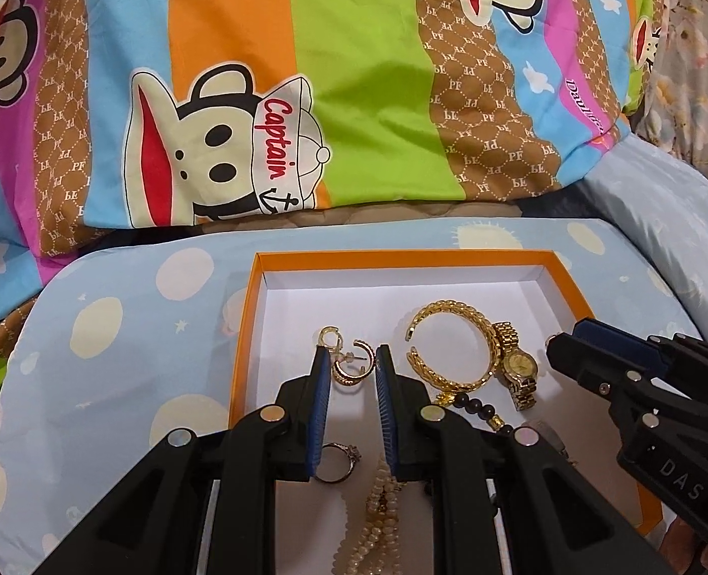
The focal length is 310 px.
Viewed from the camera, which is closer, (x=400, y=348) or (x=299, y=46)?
(x=400, y=348)

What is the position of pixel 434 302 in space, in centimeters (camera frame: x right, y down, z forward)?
(5.0, 1.0, 18.8)

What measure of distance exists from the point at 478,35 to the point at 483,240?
306mm

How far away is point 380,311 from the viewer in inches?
7.33

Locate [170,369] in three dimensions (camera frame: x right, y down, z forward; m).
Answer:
(-0.105, 0.048, 0.150)

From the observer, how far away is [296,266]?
18.2cm

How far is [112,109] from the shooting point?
200 mm

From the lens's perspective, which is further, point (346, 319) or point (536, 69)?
point (536, 69)

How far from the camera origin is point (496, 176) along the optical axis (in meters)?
0.321

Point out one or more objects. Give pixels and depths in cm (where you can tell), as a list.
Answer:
- gold bangle [452, 345]
- pale pillow [679, 229]
- orange tray [402, 258]: 18.5 cm
- striped cartoon quilt [352, 74]: 25.8 cm
- silver ring [336, 461]
- pearl bracelet [377, 526]

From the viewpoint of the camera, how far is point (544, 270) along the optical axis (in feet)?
0.653

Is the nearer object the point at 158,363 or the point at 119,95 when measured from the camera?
the point at 158,363

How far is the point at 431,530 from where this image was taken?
0.105 m

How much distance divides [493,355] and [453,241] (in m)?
0.104

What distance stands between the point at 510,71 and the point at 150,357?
0.491 m

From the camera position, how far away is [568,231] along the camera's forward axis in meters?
0.262

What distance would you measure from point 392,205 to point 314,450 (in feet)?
0.901

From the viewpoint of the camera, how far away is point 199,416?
0.443ft
